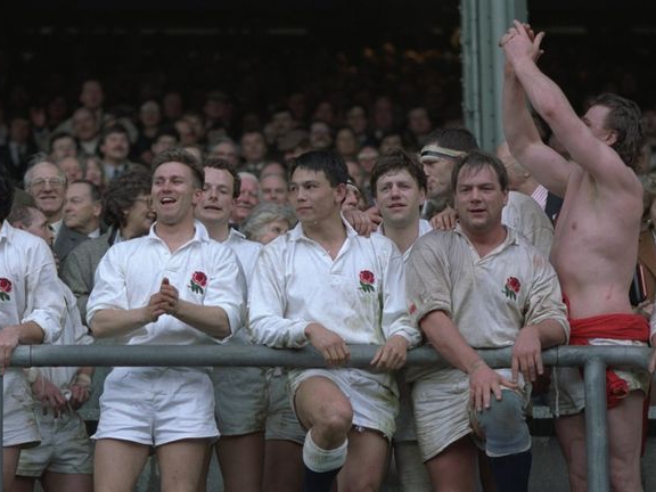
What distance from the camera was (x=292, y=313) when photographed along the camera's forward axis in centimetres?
659

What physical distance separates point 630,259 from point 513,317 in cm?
52

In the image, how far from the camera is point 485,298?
6.50m

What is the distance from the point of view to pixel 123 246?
22.4 feet

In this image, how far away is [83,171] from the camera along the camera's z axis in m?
10.6

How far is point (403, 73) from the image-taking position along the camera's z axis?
53.5 feet

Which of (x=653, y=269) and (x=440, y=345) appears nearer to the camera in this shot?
(x=440, y=345)

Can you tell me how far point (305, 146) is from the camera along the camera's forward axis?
12469 millimetres

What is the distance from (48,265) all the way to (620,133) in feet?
7.99

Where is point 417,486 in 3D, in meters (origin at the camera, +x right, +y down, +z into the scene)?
(0.37, 0.98, 6.64)

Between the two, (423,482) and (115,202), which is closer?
(423,482)

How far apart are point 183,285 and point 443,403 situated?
1176mm

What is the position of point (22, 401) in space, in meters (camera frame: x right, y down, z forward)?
(-1.26, 0.64, 6.72)

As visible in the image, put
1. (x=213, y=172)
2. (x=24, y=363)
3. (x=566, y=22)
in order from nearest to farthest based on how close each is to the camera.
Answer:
(x=24, y=363), (x=213, y=172), (x=566, y=22)

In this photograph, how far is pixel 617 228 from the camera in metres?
6.37

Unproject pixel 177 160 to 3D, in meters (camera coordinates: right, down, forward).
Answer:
(-0.65, -0.37, 7.03)

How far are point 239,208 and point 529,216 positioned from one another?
272cm

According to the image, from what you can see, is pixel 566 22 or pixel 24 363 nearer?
pixel 24 363

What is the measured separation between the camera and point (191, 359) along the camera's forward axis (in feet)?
19.9

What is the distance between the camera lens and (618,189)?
6360 mm

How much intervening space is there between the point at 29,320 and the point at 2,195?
67cm

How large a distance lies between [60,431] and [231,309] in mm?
1008

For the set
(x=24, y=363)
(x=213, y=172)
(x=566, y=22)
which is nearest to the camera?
(x=24, y=363)
